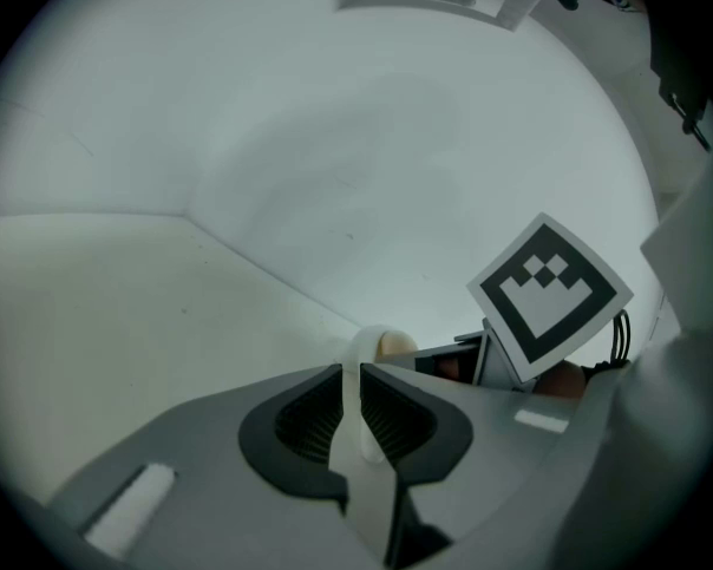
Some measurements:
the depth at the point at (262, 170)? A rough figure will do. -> 31 centimeters, roughly.
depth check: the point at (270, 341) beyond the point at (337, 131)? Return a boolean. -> false
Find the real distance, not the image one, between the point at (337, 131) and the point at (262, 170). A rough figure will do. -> Around 17 centimeters, point to point.
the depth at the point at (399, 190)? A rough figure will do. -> Close to 31 centimeters.
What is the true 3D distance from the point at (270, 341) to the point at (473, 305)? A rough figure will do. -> Best guess: 40 centimeters.
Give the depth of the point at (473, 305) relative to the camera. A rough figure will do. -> Somewhere near 36 centimeters.
